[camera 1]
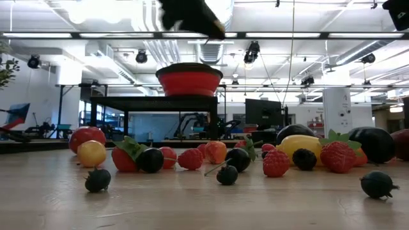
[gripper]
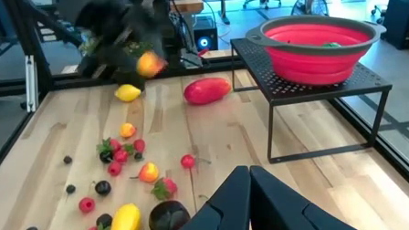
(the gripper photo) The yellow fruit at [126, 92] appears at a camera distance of 30.2 inches.
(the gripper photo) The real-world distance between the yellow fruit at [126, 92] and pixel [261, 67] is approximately 14.3 inches.
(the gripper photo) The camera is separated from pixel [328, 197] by 17.9 inches.
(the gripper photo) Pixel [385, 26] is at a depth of 126.7 inches.
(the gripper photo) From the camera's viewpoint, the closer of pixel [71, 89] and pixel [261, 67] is pixel [261, 67].
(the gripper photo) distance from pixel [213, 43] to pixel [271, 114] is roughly 65.1 inches
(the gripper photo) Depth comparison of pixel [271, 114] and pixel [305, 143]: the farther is pixel [305, 143].
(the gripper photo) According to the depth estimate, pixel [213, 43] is 81.2 inches from the camera.
